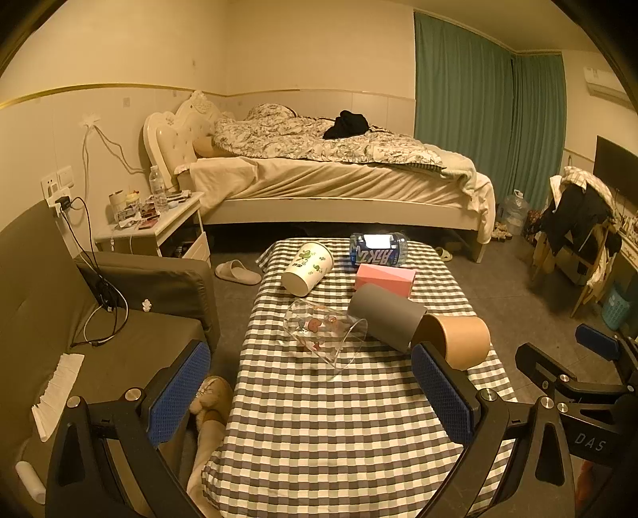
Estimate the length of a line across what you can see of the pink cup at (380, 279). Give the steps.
Real size ≈ 9.7 cm
Opposite edges: (355, 276), (412, 284)
Size in pixels = √((412 − 355)² + (284 − 276)²) = 58 px
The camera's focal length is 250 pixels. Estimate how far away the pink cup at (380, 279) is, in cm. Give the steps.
Depth = focal length × real size / size in pixels = 250 × 9.7 / 58 = 41.8 cm
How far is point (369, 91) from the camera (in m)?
2.101
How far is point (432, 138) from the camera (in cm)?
238.7
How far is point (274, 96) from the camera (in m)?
2.157
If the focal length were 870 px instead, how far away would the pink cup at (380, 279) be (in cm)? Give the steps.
Depth = focal length × real size / size in pixels = 870 × 9.7 / 58 = 145.5 cm
